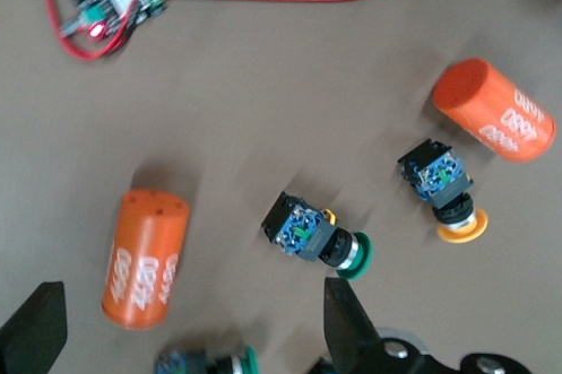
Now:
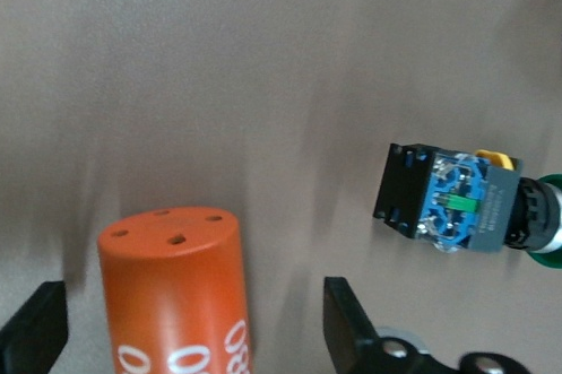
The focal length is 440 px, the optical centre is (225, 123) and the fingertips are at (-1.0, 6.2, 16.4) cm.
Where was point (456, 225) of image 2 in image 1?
[295, 243]
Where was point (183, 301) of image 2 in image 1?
[153, 236]
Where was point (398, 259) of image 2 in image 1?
[267, 253]
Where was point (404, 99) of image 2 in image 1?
[297, 171]
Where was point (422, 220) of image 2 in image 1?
[279, 235]
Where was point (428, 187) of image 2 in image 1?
[286, 220]
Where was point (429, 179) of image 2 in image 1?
[288, 216]
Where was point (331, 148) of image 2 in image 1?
[250, 185]
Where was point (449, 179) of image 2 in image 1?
[299, 220]
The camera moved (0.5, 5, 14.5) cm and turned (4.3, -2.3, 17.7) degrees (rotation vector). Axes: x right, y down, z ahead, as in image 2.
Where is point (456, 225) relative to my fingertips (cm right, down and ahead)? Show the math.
In image 1: (295, 243)
Lens distortion: small
Corrected for the turn = (295, 243) rotated by (-4.3, 2.3, -17.7) degrees = (354, 249)
Shift in x = 354 - 456 = -102 px
Pixels from centre = 354 - 225 = 129 px
Depth = (focal length · move right - pixels from centre · move ahead) / shift = (440 · 0.5 - 129 · 14.5) / (-102) = (220 - 1870.5) / (-102) = -1650.5 / (-102) = 16.2 cm
Right of the camera = (x - centre x) · depth / focal length = (456 - 225) · 16.2 / 440 = 8.5 cm
Down from the camera = (y - centre y) · depth / focal length = (225 - 123) · 16.2 / 440 = 3.8 cm
Offset = (right, down, depth) - fingertips = (8.5, 3.8, 16.2) - (-1.0, 6.2, 16.4) = (9.5, -2.4, -0.2) cm
Is that point where the fingertips would close? no
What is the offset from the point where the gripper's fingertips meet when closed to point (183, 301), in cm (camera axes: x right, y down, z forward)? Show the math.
In image 1: (153, 236)
Lens distortion: small
Corrected for the turn = (153, 236) rotated by (-4.3, 2.3, -17.7) degrees = (213, 285)
Shift in x = 213 - 183 = 30 px
Pixels from centre = 213 - 225 = -12 px
Depth = (focal length · move right - pixels from centre · move ahead) / shift = (440 · 0.5 - (-12) · 14.5) / 30 = (220 - (-174)) / 30 = 394 / 30 = 13.1 cm
Right of the camera = (x - centre x) · depth / focal length = (183 - 225) · 13.1 / 440 = -1.3 cm
Down from the camera = (y - centre y) · depth / focal length = (301 - 123) · 13.1 / 440 = 5.3 cm
Offset = (right, down, depth) - fingertips = (-1.3, 5.3, 13.1) - (-1.0, 6.2, 16.4) = (-0.3, -0.9, -3.3) cm
Is that point where the fingertips would close? maybe
